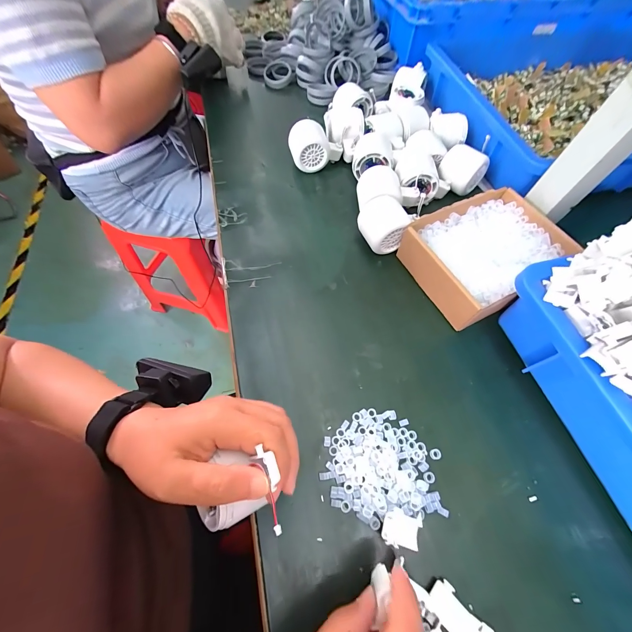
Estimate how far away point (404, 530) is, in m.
0.225
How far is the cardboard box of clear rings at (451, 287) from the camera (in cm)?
35.7
